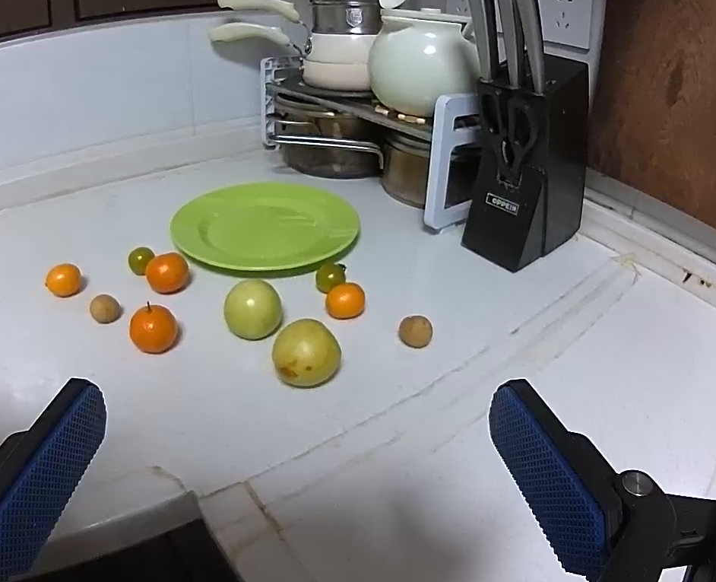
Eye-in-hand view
closest to lens, the surface at [609, 23] or the surface at [448, 577]: The surface at [448, 577]
farther from camera (the surface at [20, 494] vs the surface at [7, 293]): The surface at [7, 293]
depth reading for the surface at [519, 140]: 43 cm
